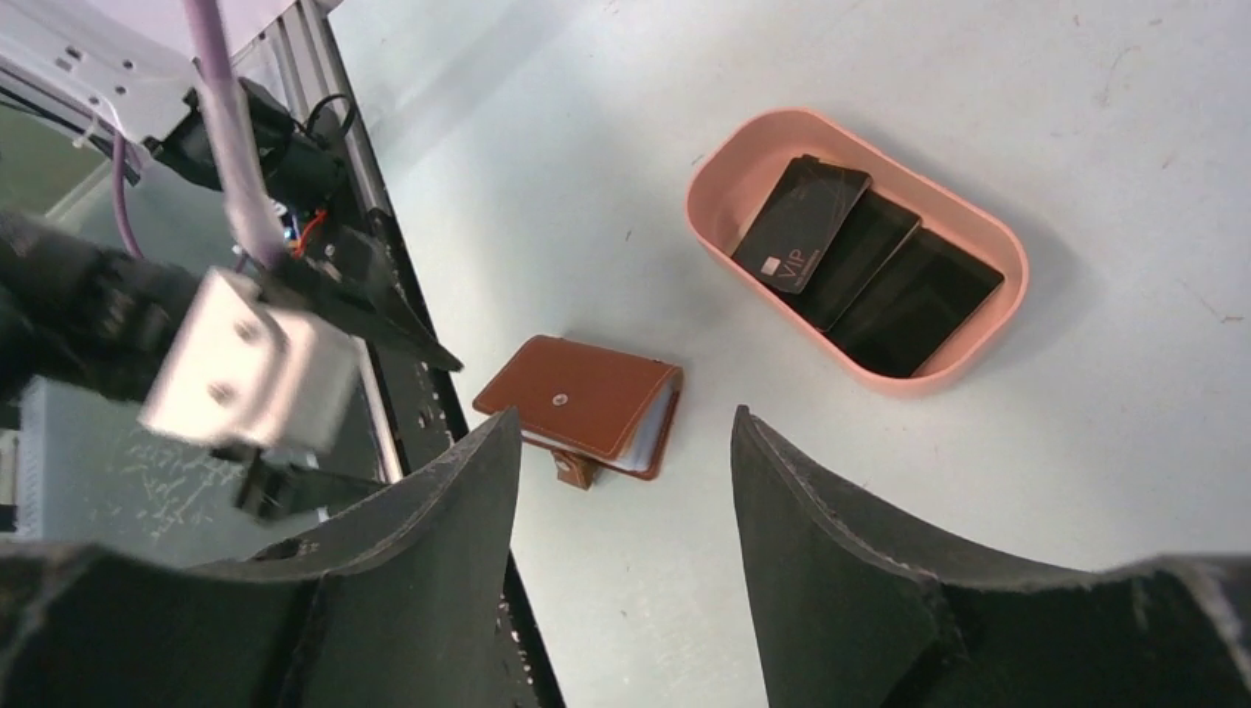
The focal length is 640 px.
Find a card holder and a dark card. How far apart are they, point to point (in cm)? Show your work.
Card holder: at (592, 394), depth: about 37.5 cm
Dark card: at (819, 191), depth: about 38.5 cm
Difference across the image: about 18.4 cm
Depth difference = 38.5 - 37.5 = 1.0 cm
Distance = sqrt(difference across the image^2 + depth difference^2) = sqrt(18.4^2 + 1.0^2) = 18.4 cm
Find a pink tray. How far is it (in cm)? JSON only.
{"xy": [788, 133], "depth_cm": 39.2}
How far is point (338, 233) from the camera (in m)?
0.566
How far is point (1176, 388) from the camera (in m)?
0.296
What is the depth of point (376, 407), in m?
0.492
